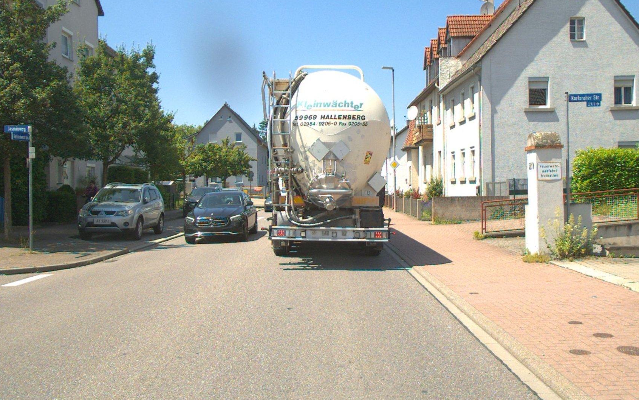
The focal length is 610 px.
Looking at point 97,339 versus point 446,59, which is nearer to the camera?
point 97,339

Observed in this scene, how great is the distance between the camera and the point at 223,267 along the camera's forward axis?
40.1 ft

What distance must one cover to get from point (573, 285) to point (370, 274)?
11.5 ft

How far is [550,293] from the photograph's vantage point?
8616 millimetres

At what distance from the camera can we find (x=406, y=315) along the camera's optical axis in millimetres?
7509

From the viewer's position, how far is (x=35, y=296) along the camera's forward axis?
29.3 ft

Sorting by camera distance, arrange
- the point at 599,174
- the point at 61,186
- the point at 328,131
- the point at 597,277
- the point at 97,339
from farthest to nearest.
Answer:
the point at 61,186, the point at 599,174, the point at 328,131, the point at 597,277, the point at 97,339

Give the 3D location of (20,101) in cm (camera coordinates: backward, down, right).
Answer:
(-1455, -221, -706)

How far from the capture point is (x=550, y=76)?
90.0 feet

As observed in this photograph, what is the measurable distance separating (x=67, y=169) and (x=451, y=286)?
2198cm

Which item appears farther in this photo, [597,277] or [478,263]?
[478,263]

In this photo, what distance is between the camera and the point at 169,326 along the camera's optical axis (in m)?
6.76

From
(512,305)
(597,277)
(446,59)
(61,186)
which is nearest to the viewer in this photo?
(512,305)

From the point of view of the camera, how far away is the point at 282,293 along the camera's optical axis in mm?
9054

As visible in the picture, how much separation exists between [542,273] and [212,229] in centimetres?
1054

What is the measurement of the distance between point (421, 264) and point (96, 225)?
10543 mm

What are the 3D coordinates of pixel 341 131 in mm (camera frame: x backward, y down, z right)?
(-11460, -1231, 424)

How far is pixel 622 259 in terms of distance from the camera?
11.9m

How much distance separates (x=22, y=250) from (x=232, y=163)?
35.9m

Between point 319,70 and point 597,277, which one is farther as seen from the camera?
point 319,70

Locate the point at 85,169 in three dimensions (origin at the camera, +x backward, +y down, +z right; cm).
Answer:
(-2861, -135, -1088)

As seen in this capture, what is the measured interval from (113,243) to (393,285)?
11.1m

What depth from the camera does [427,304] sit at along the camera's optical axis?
8.25 metres
